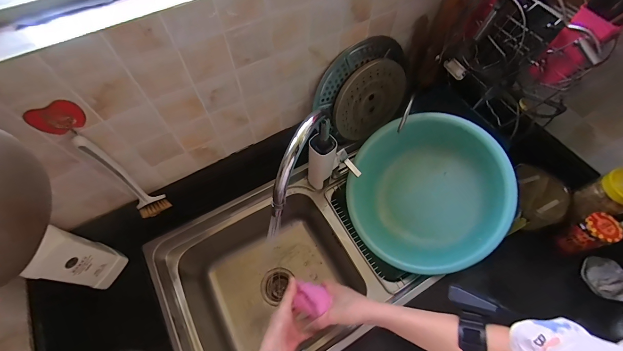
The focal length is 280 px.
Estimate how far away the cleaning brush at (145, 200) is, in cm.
50.2
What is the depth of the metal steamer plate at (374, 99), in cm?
72.1
